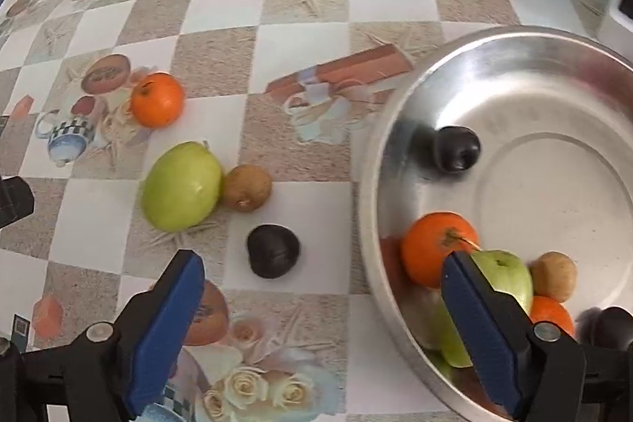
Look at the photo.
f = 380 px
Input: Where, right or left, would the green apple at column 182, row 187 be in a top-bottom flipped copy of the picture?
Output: left
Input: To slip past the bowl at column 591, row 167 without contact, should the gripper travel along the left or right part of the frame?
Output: left
